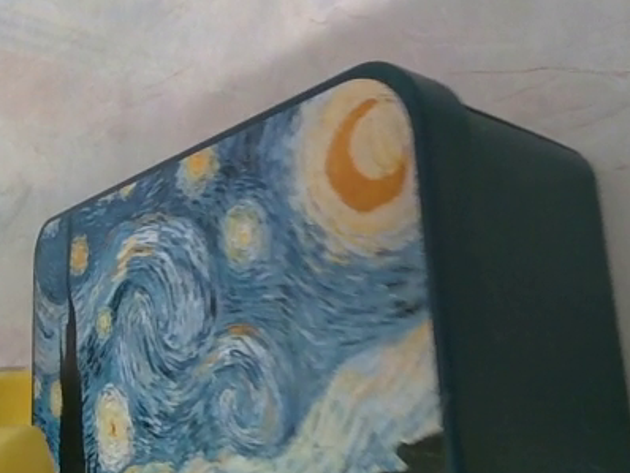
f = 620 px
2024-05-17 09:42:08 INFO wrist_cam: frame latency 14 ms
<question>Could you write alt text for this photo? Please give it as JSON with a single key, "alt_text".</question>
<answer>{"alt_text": "A dark, rounded box with a swirling night-sky painting on its front, standing before a pale wall."}</answer>
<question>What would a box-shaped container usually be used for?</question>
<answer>Storing or carrying things</answer>
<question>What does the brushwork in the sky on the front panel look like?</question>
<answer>It is made of short, curving strokes that form large swirls.</answer>
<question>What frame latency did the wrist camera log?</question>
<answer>The wrist camera logged a frame latency of 14 ms.</answer>
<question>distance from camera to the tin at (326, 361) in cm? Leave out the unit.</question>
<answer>11.4</answer>
